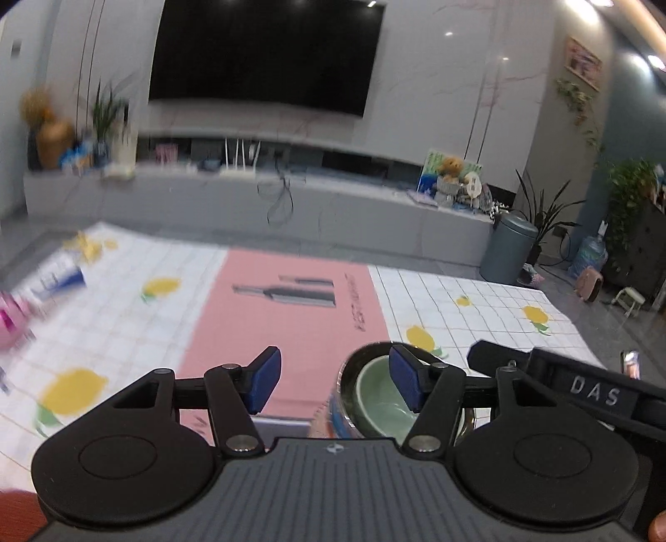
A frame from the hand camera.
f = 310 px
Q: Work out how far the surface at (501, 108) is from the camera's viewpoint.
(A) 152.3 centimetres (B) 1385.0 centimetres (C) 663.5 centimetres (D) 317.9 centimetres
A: A
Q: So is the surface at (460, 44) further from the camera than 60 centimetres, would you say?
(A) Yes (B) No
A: A
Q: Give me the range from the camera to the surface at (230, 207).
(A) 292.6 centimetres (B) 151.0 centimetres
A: B
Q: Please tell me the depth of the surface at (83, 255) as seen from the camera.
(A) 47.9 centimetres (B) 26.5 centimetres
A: A
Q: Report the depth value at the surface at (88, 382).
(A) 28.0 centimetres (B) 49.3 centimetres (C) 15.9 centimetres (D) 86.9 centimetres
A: A
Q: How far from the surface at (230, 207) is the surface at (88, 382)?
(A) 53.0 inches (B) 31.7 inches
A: A
